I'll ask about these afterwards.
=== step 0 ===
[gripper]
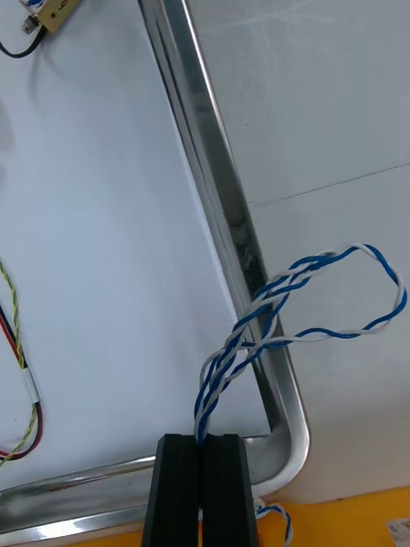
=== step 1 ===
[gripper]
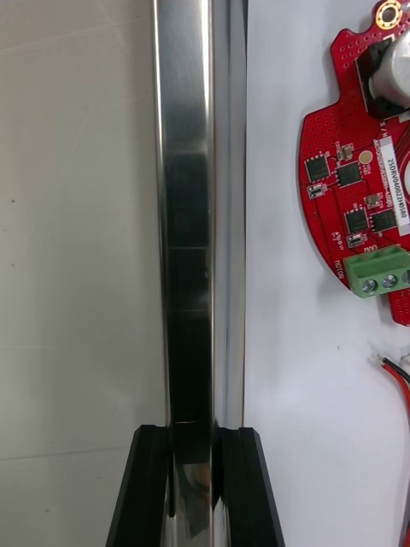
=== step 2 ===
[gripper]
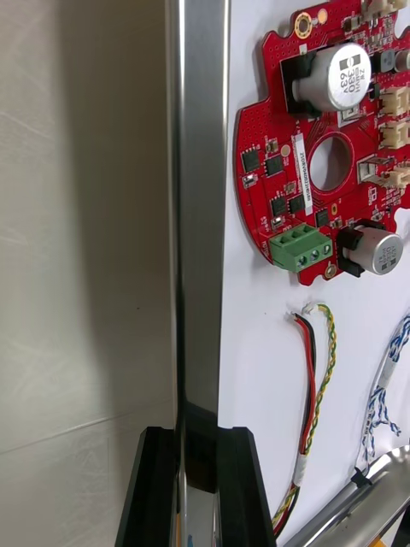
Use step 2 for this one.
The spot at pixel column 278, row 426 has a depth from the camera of 202 mm.
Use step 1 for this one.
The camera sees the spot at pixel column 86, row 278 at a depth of 106 mm.
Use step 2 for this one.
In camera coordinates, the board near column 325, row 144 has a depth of 140 mm.
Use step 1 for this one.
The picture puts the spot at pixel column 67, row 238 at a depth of 102 mm.
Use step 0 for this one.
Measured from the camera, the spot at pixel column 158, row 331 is 223 mm away.
